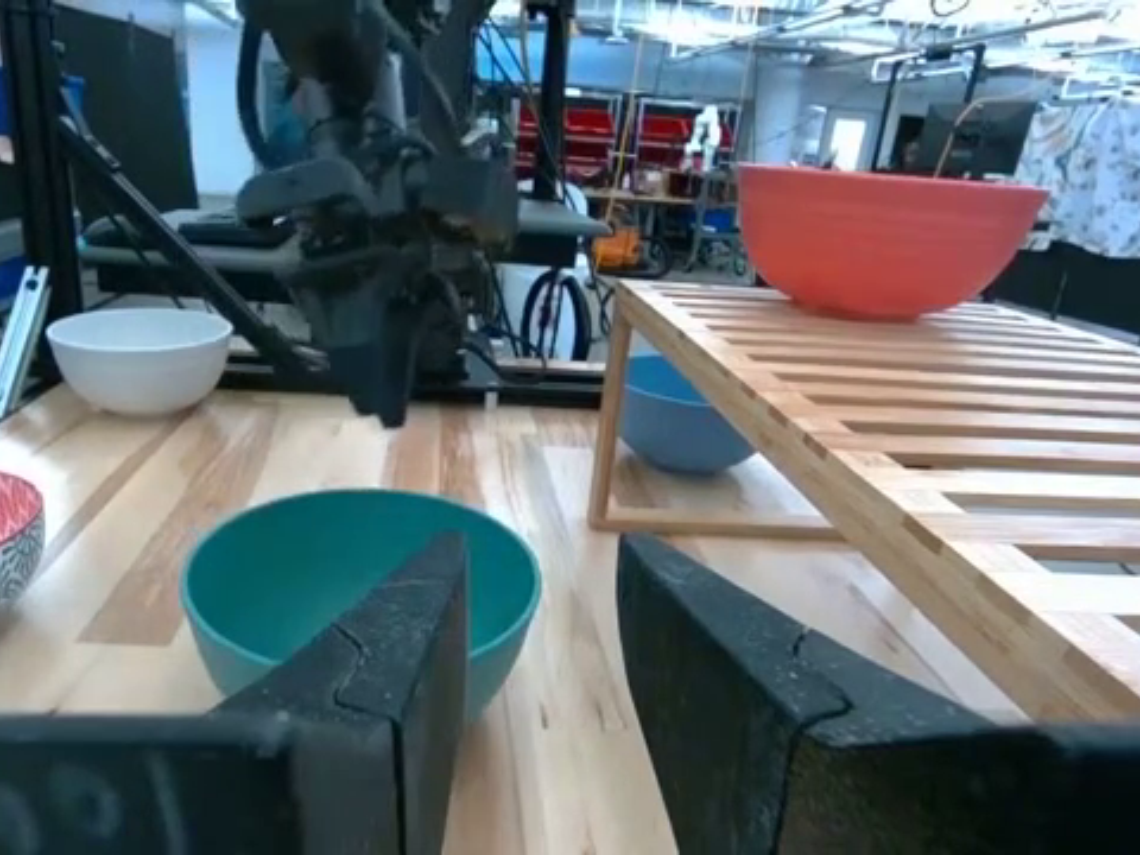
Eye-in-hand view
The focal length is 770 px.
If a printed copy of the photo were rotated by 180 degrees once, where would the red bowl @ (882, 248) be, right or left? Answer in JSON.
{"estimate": "left"}
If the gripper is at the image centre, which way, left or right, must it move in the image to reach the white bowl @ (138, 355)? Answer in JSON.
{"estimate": "left"}
